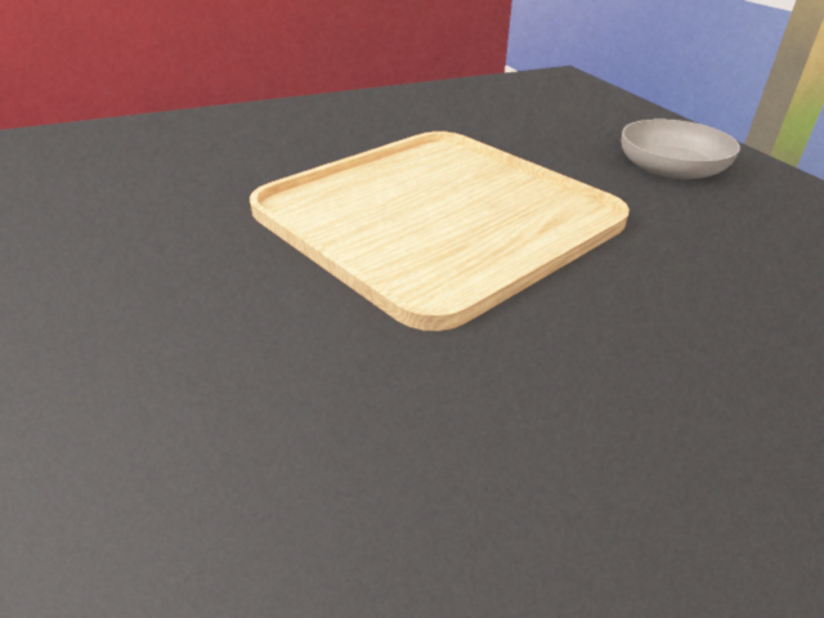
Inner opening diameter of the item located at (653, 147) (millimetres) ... 97 millimeters
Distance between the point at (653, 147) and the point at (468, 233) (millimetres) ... 257 millimeters
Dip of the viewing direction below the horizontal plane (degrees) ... 37°
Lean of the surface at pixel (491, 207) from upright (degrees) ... 90°
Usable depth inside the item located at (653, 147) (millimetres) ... 22 millimeters
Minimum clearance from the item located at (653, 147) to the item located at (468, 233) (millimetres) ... 71 millimeters
